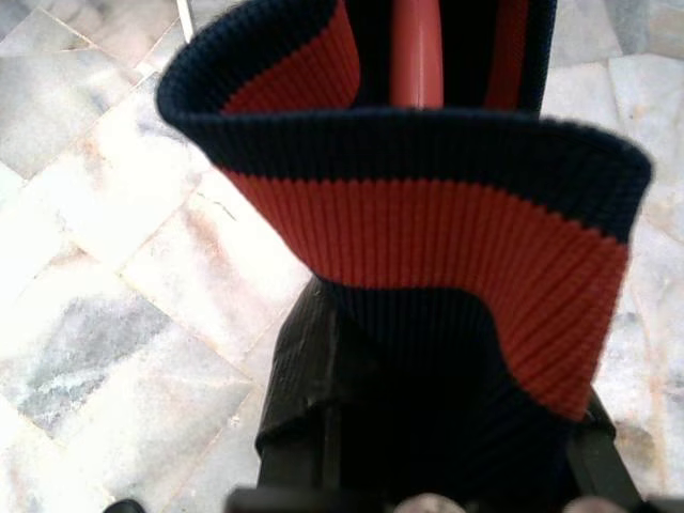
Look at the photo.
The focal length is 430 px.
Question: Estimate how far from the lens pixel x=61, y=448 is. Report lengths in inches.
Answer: 24.9in

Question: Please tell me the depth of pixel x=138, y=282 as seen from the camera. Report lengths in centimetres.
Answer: 71.5cm

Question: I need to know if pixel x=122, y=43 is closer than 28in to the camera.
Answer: nope

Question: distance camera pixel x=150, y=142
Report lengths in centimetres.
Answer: 80.8cm

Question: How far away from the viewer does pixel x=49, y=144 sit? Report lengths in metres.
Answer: 0.812m

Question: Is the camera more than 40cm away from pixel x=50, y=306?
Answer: yep

